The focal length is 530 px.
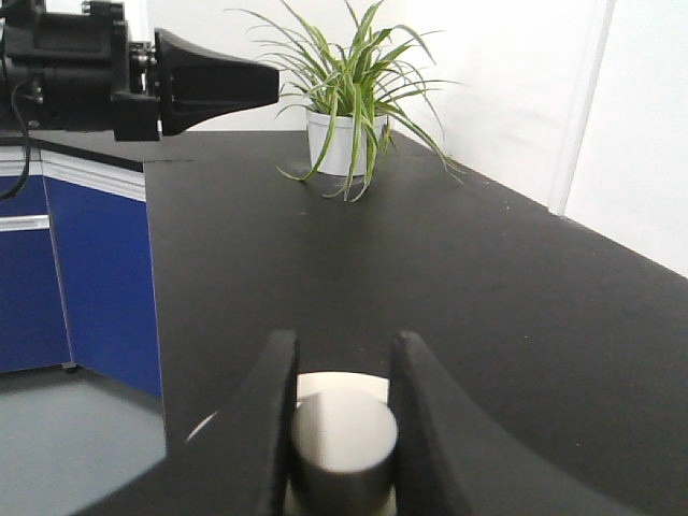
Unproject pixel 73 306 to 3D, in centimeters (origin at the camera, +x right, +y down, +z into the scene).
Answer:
(-74.5, 18.9, 148.2)

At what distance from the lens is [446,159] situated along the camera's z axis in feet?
4.371

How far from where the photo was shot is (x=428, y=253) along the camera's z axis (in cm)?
81.1

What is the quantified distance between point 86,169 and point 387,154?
28.55 inches

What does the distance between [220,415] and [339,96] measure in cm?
103.7

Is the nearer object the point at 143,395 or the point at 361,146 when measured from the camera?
the point at 361,146

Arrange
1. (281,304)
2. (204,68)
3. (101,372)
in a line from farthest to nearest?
(101,372)
(281,304)
(204,68)

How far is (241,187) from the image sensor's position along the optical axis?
1027 millimetres

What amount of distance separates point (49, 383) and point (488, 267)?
1499mm

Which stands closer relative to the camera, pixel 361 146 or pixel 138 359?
pixel 361 146

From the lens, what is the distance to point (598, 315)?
2.248 ft

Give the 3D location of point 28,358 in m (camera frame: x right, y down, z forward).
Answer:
(-0.886, 0.338, 1.508)

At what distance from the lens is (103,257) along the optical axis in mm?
1350

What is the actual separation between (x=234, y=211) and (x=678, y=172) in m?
0.699

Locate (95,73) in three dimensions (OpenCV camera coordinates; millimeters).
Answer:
(-125, -84, 271)

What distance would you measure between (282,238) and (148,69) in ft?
1.770

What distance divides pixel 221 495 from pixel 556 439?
1.582 feet

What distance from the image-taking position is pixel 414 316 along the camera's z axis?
2.104ft

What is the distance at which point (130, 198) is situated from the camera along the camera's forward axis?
1234 millimetres

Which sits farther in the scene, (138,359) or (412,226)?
(138,359)

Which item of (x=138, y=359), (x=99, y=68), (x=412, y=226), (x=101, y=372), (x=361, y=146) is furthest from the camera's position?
(x=101, y=372)

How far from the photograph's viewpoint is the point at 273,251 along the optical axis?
77.9cm

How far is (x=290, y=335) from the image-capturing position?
0.115 metres
